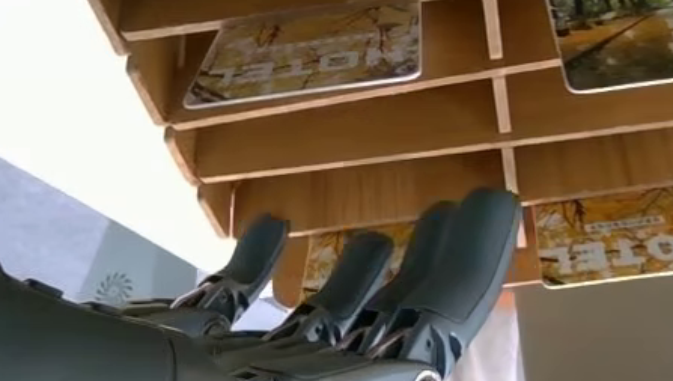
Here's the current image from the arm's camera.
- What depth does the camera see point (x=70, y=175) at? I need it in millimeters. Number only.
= 439
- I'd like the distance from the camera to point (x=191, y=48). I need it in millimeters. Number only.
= 203
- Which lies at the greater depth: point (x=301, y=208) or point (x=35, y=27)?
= point (x=35, y=27)
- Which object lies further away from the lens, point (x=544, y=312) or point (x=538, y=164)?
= point (x=544, y=312)
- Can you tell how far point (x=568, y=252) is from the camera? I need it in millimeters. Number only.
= 188
